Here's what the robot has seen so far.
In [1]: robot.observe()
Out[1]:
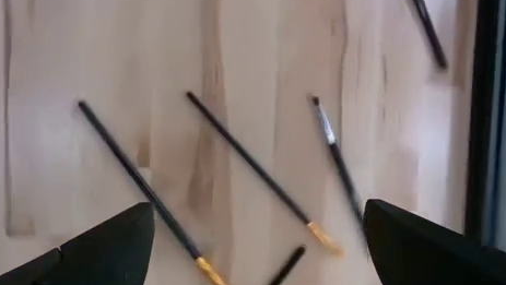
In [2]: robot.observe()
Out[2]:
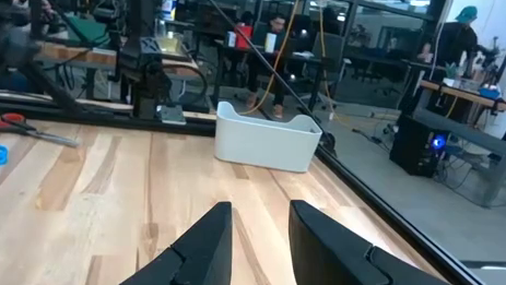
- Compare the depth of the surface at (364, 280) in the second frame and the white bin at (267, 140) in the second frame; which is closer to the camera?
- The surface at (364, 280) in the second frame
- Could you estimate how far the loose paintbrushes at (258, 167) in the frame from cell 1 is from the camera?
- 0.267 m
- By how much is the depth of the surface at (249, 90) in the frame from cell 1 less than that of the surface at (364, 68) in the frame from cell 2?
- 4.459 m
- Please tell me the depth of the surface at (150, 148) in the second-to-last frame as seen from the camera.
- 0.242 m
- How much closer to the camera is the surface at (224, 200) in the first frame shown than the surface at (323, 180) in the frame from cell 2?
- 0.394 m
